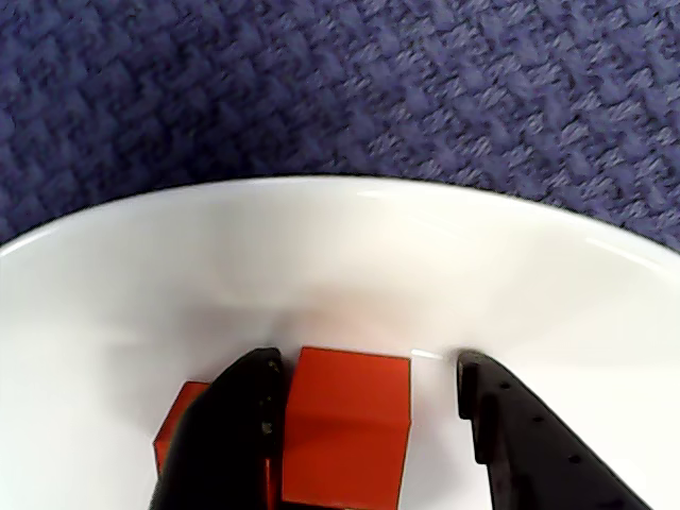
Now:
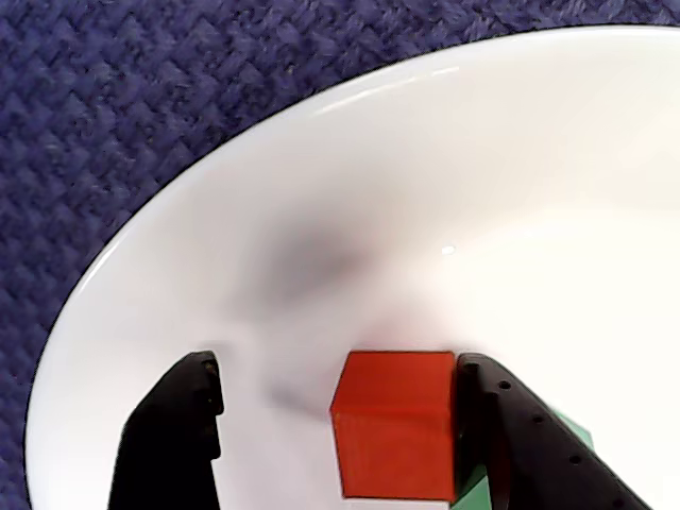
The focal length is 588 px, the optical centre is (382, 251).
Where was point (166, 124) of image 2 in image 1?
[59, 148]
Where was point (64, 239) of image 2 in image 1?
out of view
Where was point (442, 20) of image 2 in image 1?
[356, 126]
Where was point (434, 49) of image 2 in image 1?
[338, 154]
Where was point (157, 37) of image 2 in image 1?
[74, 57]
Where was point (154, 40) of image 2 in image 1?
[70, 59]
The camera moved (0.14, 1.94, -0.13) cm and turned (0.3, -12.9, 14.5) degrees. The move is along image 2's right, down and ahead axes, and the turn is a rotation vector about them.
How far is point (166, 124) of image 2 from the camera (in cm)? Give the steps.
Match in image 1: (59, 148)
Lens distortion: too large to triangulate
Estimated depth ≈ 10.7 cm
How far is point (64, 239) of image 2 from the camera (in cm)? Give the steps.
Match in image 1: out of view, so can't triangulate
Estimated depth ≈ 11.8 cm
